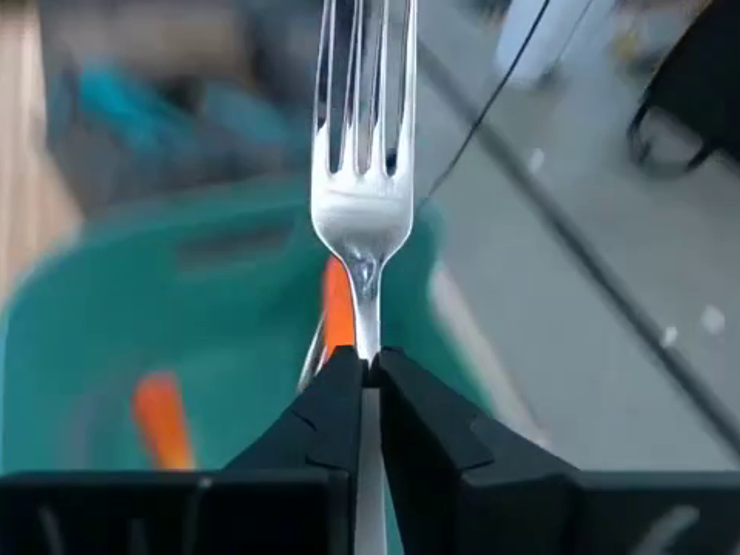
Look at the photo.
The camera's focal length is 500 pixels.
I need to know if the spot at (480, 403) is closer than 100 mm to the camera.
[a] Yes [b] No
b
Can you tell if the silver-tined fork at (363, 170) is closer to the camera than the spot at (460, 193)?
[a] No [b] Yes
b
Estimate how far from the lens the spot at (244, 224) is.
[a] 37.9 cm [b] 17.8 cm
b
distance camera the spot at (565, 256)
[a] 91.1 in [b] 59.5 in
b
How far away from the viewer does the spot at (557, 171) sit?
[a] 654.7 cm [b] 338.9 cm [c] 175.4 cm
c
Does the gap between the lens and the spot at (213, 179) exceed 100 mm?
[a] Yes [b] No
a
